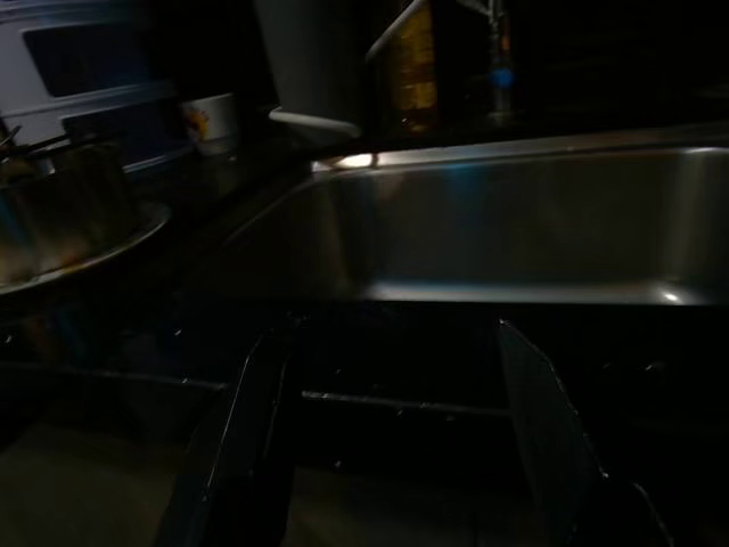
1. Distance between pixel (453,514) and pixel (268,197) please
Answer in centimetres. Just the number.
41.6
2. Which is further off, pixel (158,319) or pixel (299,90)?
pixel (299,90)
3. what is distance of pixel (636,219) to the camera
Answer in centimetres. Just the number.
50.5
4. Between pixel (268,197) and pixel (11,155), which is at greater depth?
pixel (268,197)
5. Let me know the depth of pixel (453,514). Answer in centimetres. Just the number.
19.6
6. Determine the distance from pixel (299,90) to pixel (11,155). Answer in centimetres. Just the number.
32.6
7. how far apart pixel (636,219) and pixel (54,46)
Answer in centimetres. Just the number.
72.7
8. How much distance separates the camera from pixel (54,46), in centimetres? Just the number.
56.4
